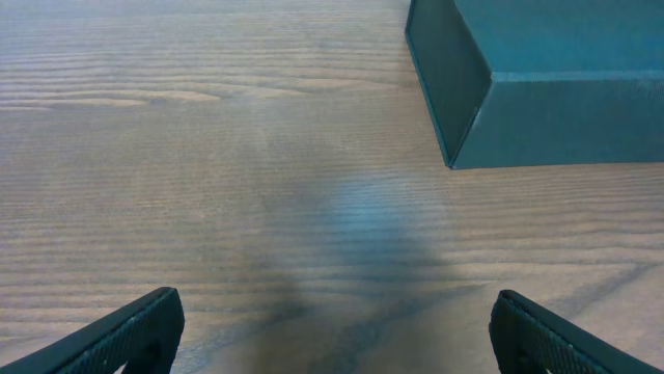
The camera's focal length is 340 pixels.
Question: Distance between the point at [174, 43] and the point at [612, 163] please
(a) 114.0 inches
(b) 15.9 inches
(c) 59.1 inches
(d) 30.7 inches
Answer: b

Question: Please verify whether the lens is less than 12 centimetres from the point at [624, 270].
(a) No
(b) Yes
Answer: a

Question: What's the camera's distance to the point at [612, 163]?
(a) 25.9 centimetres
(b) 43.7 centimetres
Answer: a

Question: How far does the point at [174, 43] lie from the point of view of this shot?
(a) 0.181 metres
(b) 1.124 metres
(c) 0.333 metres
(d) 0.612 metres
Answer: c

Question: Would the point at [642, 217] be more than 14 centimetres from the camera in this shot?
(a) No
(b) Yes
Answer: b

